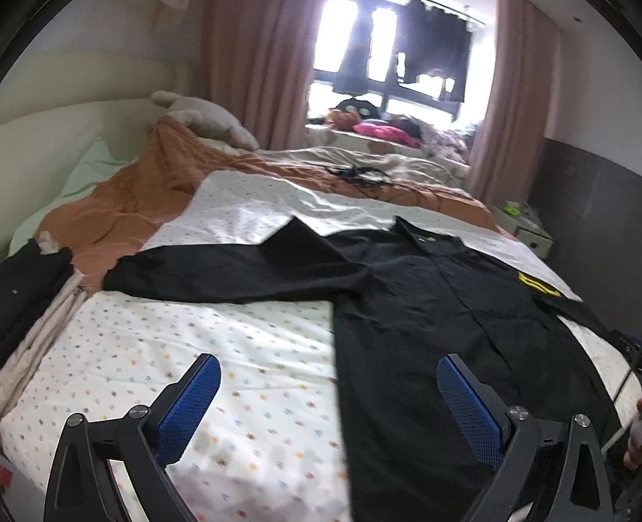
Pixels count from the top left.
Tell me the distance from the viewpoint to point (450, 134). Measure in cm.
178.0 cm
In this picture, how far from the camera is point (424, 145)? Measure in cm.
167.1 cm
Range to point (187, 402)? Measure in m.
0.077 m
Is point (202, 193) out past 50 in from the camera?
nope
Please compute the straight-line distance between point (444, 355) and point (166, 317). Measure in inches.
15.9 in
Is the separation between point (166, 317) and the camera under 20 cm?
nope
